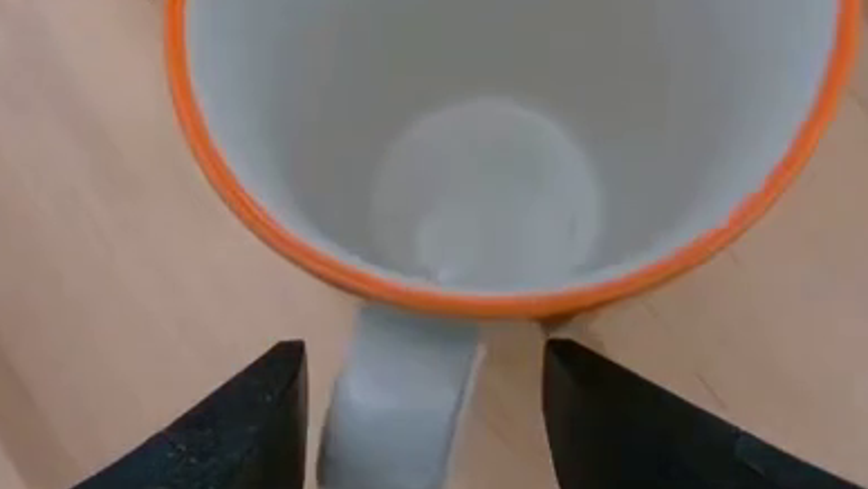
How far to the left or right of where the gripper is pointing is the mug at (x=512, y=28)?
1.6 cm right
After a 7 cm push forward along its pointing axis, is the end effector still shy of the mug at (x=512, y=28)? Yes or no?
no
How distant is the handle at (x=407, y=380) from the gripper fingertips?
1.8 cm
